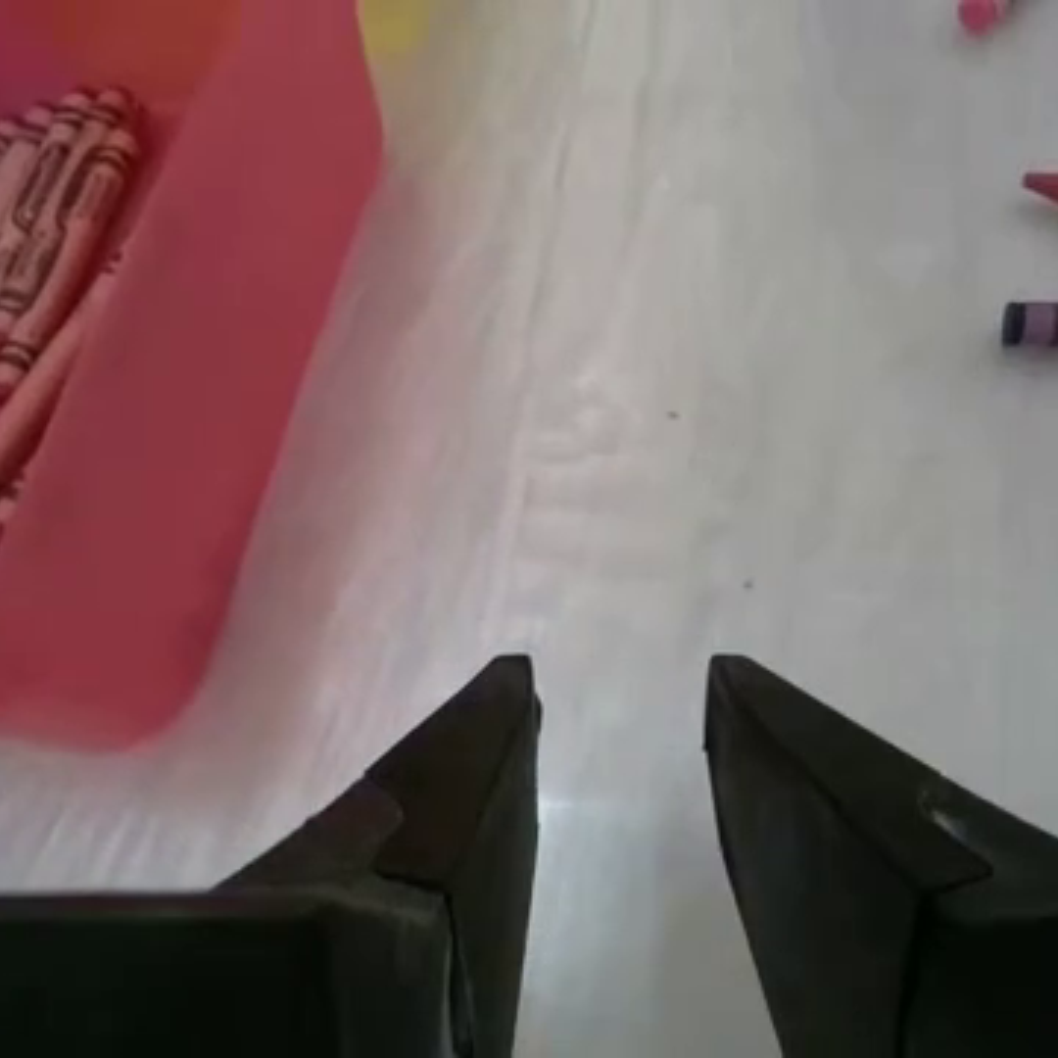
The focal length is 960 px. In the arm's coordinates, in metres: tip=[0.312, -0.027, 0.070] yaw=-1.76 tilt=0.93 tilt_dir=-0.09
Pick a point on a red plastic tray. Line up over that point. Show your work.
Red plastic tray: at (171, 504)
Going straight down, the gripper lands at: (639, 850)
Offset right in the picture ~ -0.076 m
Offset up in the picture ~ 0.052 m
Picture right, in the arm's axes = (cos(yaw), sin(yaw)) = (cos(-1.76), sin(-1.76)) = (-0.188, -0.982)
Picture up, in the arm's axes = (-sin(yaw), cos(yaw)) = (0.982, -0.188)
Move = offset right * picture right + offset up * picture up = -0.076 * (-0.188, -0.982) + 0.052 * (0.982, -0.188) = (0.065, 0.065) m
Goal = tip + move = (0.312, -0.027) + (0.065, 0.065) = (0.377, 0.038) m
Distance to move = sqrt(0.065**2 + 0.065**2) = 0.092 m
Lined up before the move (within 0.02 m)? 0.092 >= 0.02, so no
